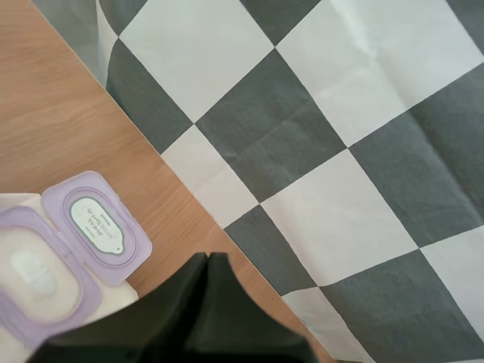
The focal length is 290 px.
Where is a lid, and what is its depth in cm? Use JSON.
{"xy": [94, 224], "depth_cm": 28.7}
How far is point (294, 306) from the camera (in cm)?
49.8
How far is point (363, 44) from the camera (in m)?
0.317
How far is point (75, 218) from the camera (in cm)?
27.5
